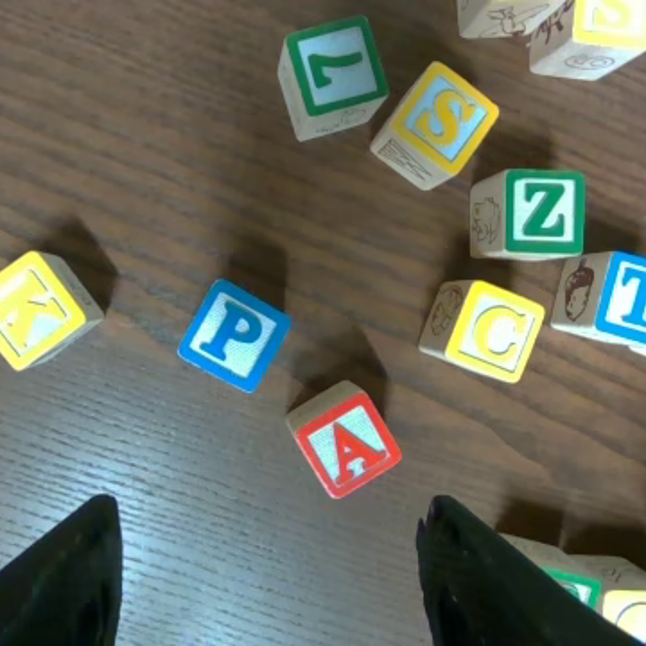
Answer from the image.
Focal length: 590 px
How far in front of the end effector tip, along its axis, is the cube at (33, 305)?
10.7 centimeters

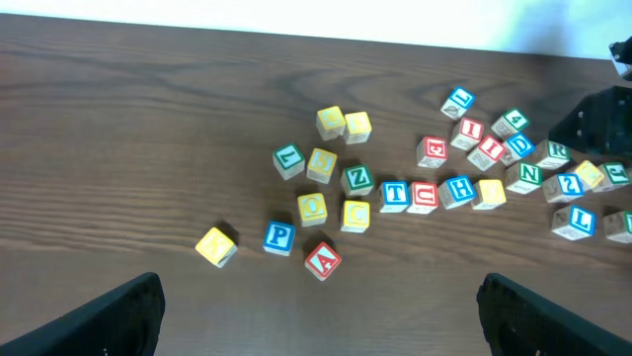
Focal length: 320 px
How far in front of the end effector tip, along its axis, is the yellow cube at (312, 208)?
24.8 centimeters

